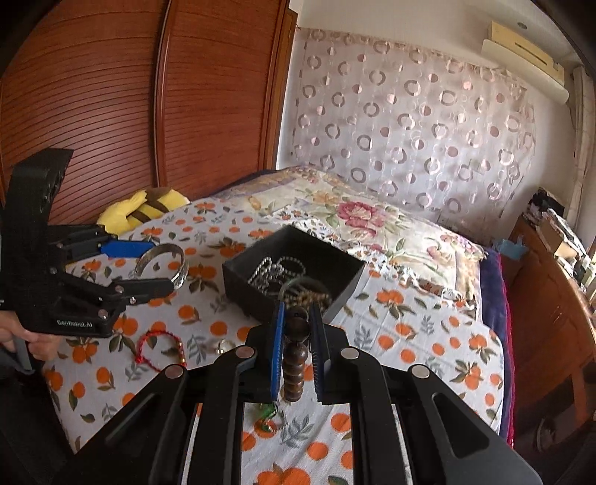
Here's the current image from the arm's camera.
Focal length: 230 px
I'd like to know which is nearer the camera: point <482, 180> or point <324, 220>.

point <324, 220>

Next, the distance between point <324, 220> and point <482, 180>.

155.4 centimetres

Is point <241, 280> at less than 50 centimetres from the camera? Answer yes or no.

yes

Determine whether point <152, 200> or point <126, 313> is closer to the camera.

point <126, 313>

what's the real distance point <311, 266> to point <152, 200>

53.5 centimetres

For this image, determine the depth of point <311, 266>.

33.8 centimetres

